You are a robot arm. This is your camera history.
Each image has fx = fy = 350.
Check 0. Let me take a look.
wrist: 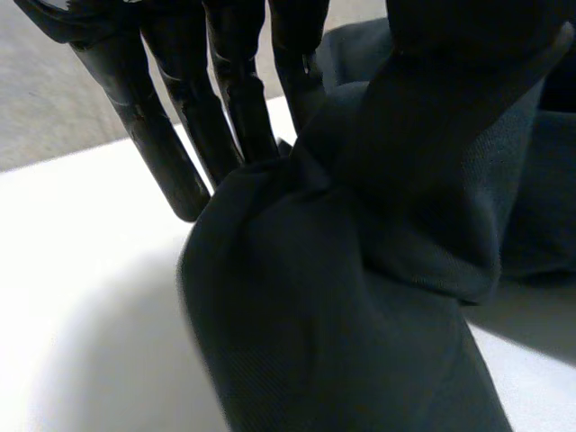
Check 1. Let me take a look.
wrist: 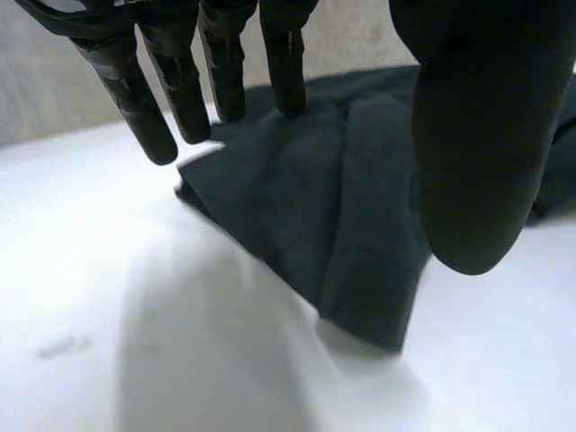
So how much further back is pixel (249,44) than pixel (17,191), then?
20.1cm
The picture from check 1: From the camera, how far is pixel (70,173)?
49.3cm
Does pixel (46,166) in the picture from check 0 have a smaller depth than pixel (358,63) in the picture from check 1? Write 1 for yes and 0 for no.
1
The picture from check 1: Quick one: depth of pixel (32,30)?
55.9cm
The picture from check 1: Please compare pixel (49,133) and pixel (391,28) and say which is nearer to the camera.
pixel (49,133)
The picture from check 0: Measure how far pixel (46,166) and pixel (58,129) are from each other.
6.2cm
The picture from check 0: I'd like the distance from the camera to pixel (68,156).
50.2cm
